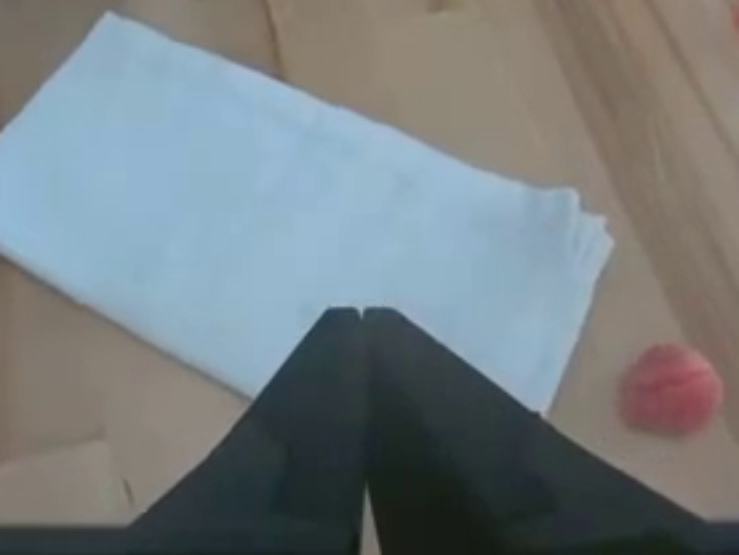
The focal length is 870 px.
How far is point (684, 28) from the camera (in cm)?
37.2
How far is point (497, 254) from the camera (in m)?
0.310
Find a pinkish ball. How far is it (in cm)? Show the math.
Position in the image: (673, 385)
Edges: (620, 390), (721, 390)
Size in pixels = 721 − 620 = 101 px
Real size ≈ 3.0 cm
Depth = focal length × real size / size in pixels = 870 × 3.0 / 101 = 25.8 cm
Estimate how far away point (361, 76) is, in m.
0.370
